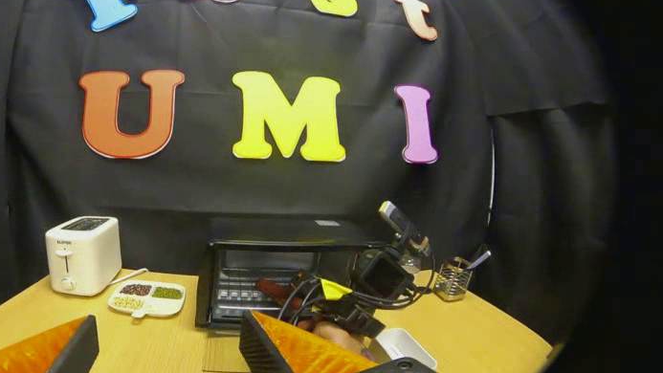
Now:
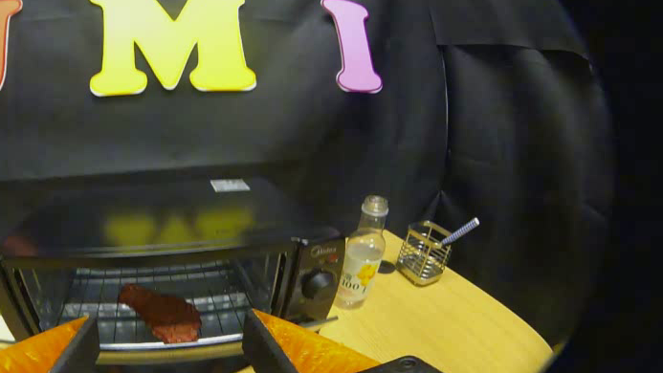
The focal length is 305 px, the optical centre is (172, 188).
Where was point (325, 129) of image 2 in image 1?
[392, 190]
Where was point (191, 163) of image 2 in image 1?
[299, 210]
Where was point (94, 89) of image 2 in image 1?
[235, 152]
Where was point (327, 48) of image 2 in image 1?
[398, 128]
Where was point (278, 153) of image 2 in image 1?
[358, 207]
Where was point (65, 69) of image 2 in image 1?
[213, 133]
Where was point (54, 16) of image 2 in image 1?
[207, 91]
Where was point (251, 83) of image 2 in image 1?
[341, 156]
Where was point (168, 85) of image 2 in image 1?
[286, 154]
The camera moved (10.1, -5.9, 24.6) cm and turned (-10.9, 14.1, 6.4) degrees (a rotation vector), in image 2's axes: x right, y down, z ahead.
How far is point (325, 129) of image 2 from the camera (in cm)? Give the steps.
Match in image 1: (392, 190)
Lens distortion: too large to triangulate
Estimated depth ≈ 60.2 cm
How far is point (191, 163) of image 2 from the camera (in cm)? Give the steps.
Match in image 1: (299, 210)
Lens distortion: too large to triangulate
Estimated depth ≈ 59.9 cm
